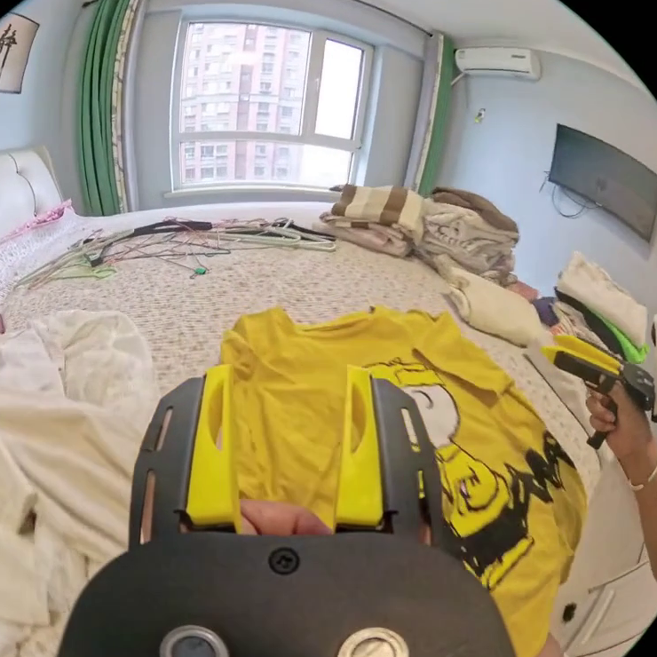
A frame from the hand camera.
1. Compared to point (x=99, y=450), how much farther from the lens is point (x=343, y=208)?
782 millimeters
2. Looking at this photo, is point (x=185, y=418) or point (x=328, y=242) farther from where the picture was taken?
Point (x=328, y=242)
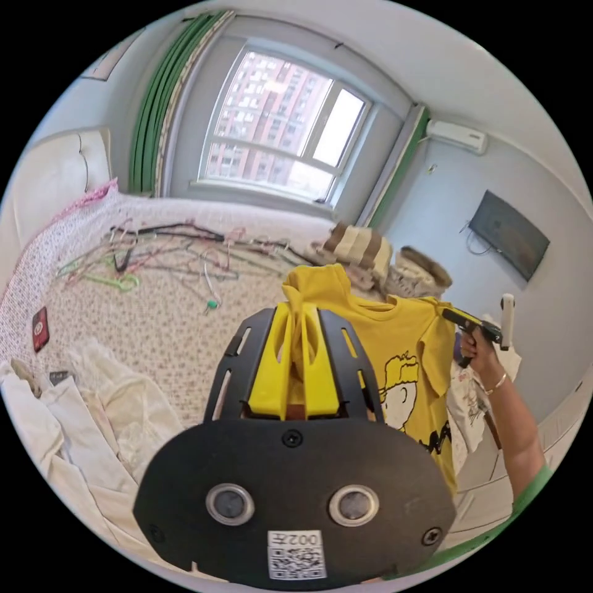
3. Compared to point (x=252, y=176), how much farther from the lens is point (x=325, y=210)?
402 millimeters
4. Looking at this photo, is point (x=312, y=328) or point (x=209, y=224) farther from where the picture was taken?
Point (x=209, y=224)
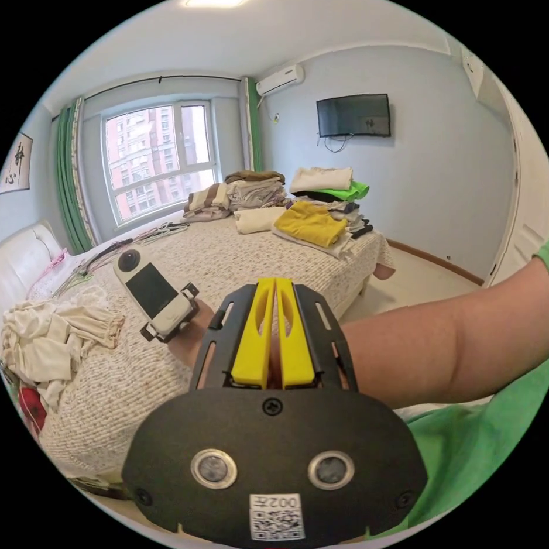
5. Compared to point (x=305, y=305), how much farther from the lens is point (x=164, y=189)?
2049 millimeters
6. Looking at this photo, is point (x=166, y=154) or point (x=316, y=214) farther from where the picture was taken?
Point (x=166, y=154)
